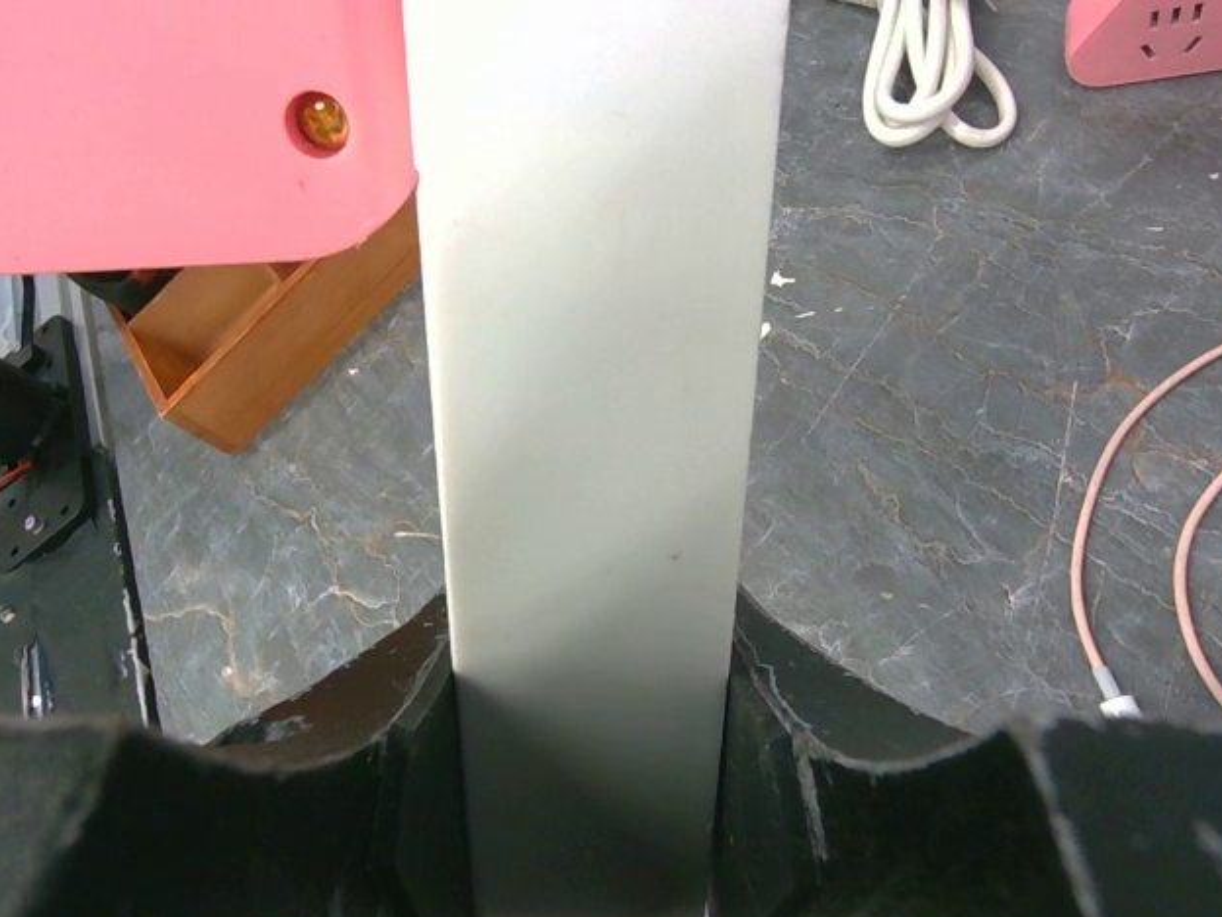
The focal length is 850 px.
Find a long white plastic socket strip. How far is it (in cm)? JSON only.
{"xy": [592, 106], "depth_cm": 7.1}
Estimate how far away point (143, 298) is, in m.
0.470
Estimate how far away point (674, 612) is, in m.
0.091
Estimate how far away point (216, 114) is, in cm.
7.3
